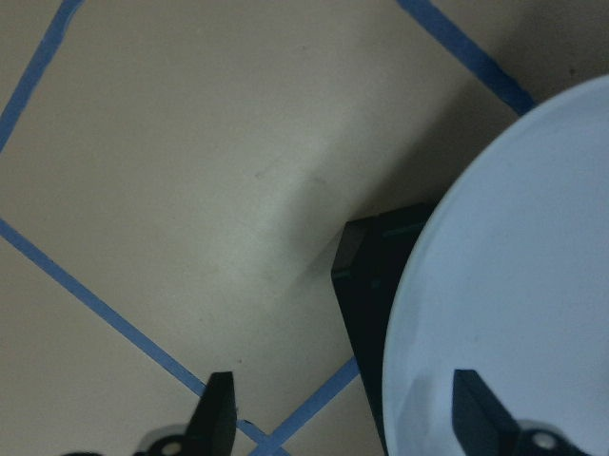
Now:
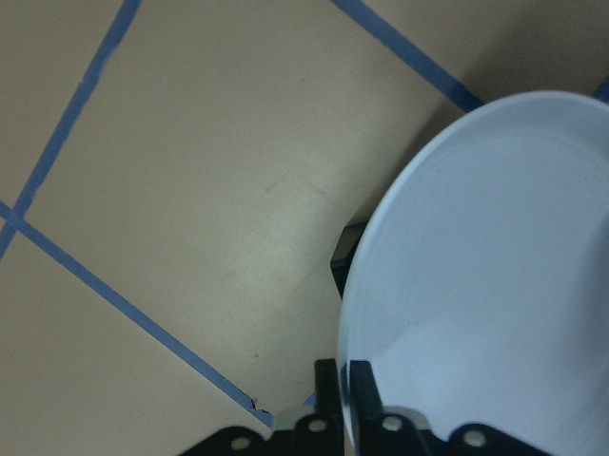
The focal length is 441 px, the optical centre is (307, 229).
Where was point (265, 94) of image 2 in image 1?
[257, 62]
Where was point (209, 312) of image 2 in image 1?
[188, 311]
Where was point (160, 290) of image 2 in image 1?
[132, 284]
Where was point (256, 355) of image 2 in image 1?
[239, 361]
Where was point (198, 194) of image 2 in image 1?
[177, 177]
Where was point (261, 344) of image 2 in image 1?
[245, 349]
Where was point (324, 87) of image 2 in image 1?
[329, 56]
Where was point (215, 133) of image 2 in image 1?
[198, 106]
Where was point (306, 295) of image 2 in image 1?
[298, 298]
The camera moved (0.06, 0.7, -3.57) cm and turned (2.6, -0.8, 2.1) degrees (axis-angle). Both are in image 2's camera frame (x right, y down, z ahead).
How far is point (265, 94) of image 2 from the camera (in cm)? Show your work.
Match in image 1: (257, 62)
Lens distortion: small
Without the rotation = (257, 62) rotated by (-2.6, 0.8, -2.1) degrees = (258, 87)
Parallax in x = 258 − 265 = -7 px, too small to triangulate
Depth by eye ≈ 25.3 cm
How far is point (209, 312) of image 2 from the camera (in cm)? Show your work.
Match in image 1: (188, 311)
Lens distortion: small
Without the rotation = (188, 311) rotated by (-2.6, 0.8, -2.1) degrees = (197, 336)
Parallax in y = 336 − 312 = 24 px
Pixels from centre = 336 − 229 = 107 px
Depth = (focal length × move down − pixels from centre × move ahead) / parallax = (441 × 0.7 − 107 × (-3.57)) / 24 = (308.7 − (-381.99)) / 24 = 690.69 / 24 = 28.8 cm
